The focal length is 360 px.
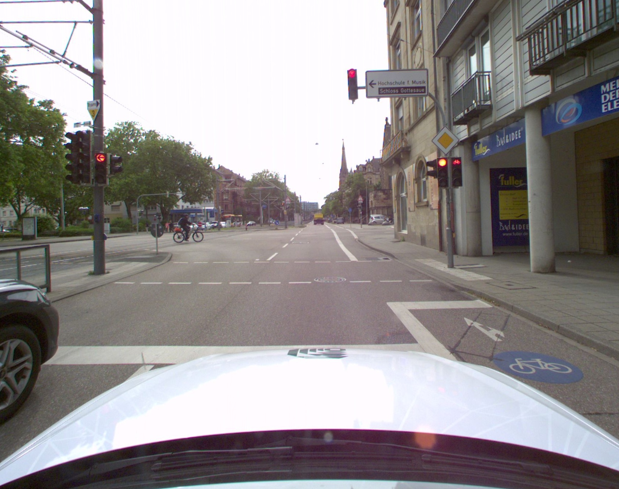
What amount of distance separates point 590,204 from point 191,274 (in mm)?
12578

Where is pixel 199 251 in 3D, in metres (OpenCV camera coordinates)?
(-5.20, 0.29, 16.81)

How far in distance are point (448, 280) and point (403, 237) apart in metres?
11.7

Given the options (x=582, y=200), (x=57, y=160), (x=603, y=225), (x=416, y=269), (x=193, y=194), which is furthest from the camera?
(x=193, y=194)

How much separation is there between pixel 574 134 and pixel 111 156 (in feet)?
47.8

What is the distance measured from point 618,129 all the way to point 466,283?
7498mm

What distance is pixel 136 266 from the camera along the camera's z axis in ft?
36.7

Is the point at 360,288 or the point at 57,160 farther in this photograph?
the point at 57,160

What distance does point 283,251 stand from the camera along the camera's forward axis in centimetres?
1643

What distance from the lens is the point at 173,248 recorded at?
18.8 metres

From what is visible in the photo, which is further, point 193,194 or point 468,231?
point 193,194

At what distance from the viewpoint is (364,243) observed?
2084 centimetres

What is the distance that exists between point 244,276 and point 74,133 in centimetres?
585

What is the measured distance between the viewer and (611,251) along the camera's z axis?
436 inches

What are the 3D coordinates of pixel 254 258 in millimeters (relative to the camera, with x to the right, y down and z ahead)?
(-2118, 485, 13651)

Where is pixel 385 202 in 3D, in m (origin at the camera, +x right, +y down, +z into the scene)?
(15.27, -8.44, 71.27)

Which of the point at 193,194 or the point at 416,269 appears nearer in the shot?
the point at 416,269

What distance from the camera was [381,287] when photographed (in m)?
7.52

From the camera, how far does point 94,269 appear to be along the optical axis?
10767mm

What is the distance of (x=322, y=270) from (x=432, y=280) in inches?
125

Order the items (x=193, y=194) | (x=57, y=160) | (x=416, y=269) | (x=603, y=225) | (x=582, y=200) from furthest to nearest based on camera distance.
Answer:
1. (x=193, y=194)
2. (x=57, y=160)
3. (x=582, y=200)
4. (x=603, y=225)
5. (x=416, y=269)

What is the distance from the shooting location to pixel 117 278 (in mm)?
8784

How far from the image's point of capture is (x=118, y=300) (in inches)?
261
